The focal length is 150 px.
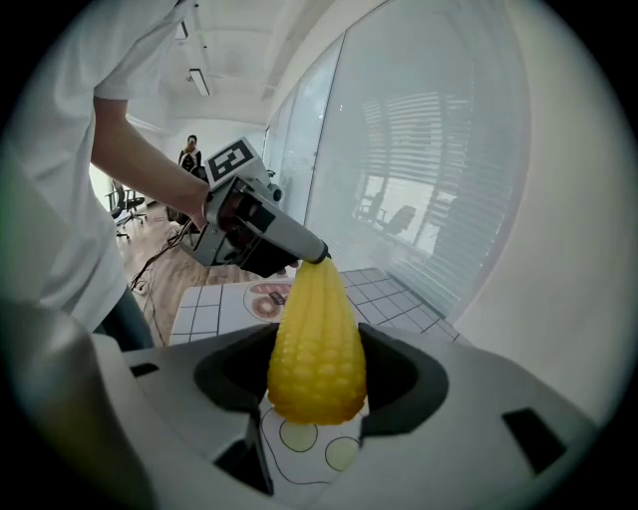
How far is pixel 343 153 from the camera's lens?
0.709 meters

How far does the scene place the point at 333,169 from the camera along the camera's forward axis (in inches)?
31.58

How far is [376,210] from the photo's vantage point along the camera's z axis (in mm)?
569

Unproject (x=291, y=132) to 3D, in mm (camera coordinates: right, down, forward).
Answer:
(-314, -1370, 1445)

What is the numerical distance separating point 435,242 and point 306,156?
1.129 metres

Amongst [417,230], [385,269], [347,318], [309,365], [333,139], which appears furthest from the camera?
[333,139]

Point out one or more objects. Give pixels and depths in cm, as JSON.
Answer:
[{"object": "cob", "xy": [316, 345], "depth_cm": 6.9}]

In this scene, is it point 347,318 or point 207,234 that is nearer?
point 347,318

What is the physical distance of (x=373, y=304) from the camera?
1.170 ft

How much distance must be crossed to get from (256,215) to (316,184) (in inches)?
37.75

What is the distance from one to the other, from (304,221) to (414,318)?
102.8 cm

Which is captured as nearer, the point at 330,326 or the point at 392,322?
the point at 330,326

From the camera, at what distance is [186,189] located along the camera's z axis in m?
0.155

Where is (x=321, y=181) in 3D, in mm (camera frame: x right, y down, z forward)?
(17, -460, 926)

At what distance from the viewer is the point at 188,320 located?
218 mm

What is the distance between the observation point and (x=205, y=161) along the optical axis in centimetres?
14.1

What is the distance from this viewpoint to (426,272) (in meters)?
0.406

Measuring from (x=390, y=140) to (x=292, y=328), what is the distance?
0.666 m
